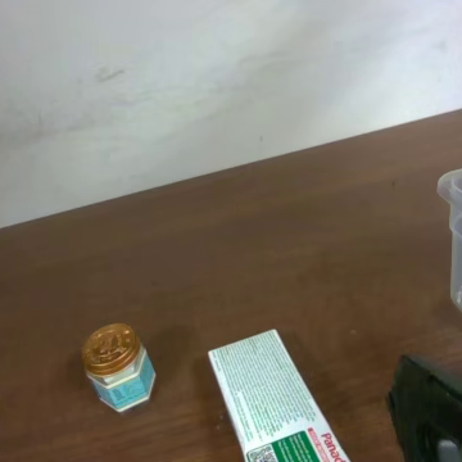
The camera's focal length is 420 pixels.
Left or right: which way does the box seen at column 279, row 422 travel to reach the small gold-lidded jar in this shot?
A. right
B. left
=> B
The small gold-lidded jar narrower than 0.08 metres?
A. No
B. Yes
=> B
